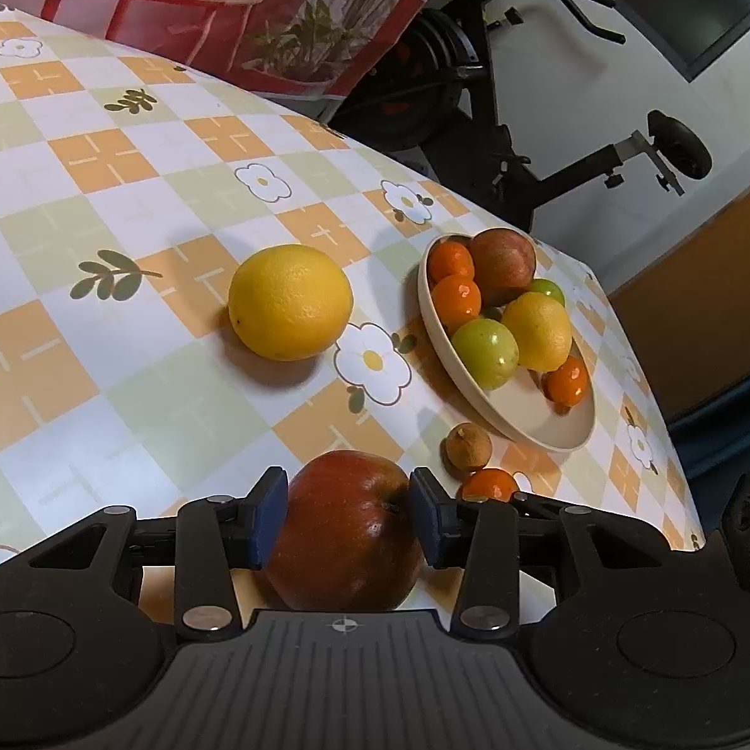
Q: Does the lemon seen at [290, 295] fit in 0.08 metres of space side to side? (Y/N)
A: Y.
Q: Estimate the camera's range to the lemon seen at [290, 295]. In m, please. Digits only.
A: 0.198
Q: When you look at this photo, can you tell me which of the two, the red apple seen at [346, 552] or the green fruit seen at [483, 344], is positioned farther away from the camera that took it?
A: green fruit
